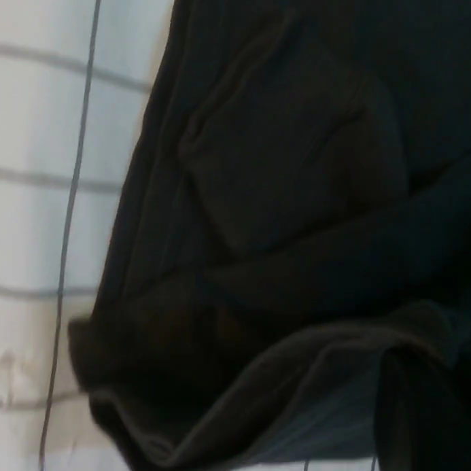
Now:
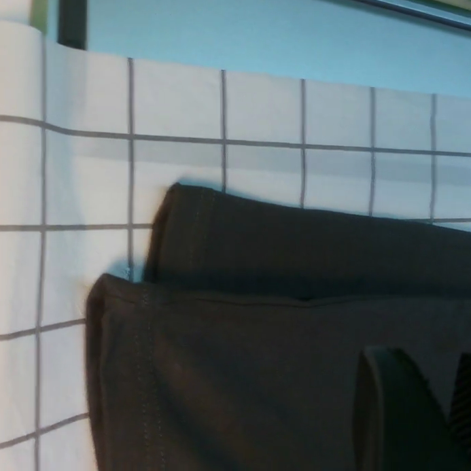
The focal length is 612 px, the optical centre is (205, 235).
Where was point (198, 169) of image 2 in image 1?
out of view
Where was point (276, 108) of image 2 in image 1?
out of view
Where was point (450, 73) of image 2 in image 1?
out of view
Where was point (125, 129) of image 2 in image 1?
out of view
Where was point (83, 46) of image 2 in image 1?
out of view
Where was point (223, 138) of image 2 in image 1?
out of view
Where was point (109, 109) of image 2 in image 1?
out of view
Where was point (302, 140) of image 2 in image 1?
out of view
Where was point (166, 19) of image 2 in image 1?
out of view
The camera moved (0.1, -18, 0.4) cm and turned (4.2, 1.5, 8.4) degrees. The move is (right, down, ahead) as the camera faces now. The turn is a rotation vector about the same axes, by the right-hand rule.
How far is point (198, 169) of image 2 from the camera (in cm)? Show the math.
Match in image 1: out of view, so can't triangulate
Depth by eye ~ 28.0 cm
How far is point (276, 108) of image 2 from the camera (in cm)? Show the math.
Match in image 1: out of view, so can't triangulate
Depth by eye ~ 30.2 cm
